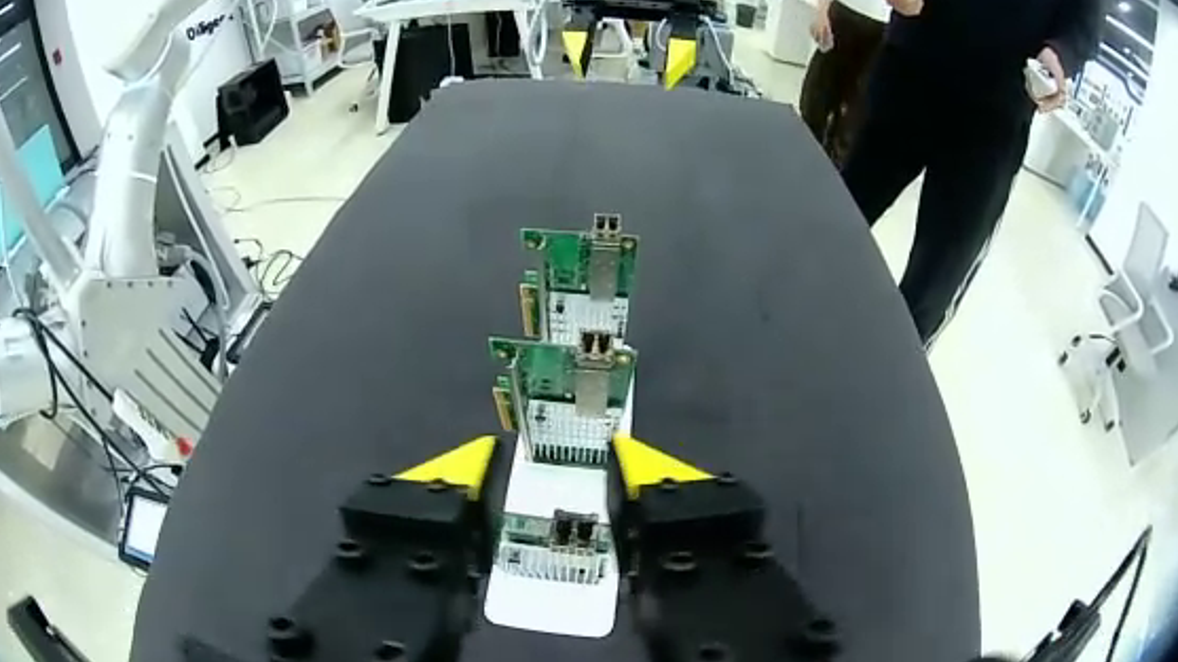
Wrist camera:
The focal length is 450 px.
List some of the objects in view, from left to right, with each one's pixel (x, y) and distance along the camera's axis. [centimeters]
1. black speaker: [254, 102], 242.4 cm
2. green circuit board: [540, 371], 20.3 cm
3. green circuit board: [599, 261], 24.4 cm

